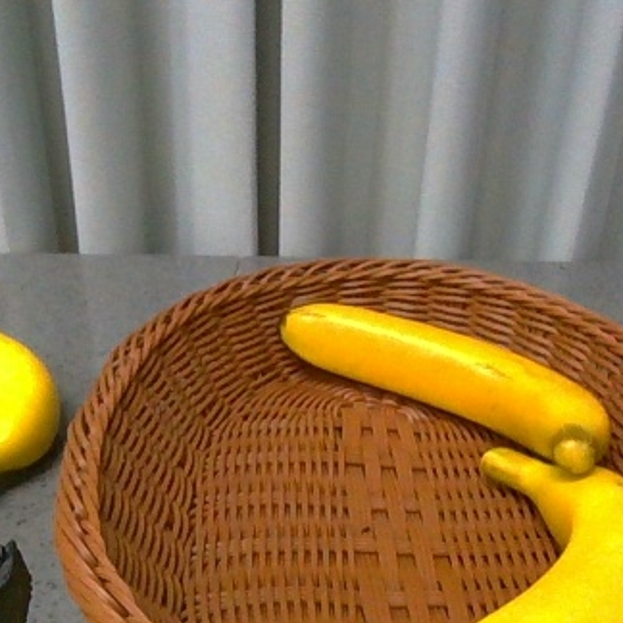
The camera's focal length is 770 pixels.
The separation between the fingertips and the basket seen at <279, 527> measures 22.8cm.
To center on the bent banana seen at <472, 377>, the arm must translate right.
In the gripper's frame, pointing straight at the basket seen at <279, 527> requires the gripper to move down.
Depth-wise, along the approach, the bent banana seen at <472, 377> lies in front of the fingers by 25.0cm.
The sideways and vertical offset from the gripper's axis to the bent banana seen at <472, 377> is 9.8cm right and 11.0cm down.
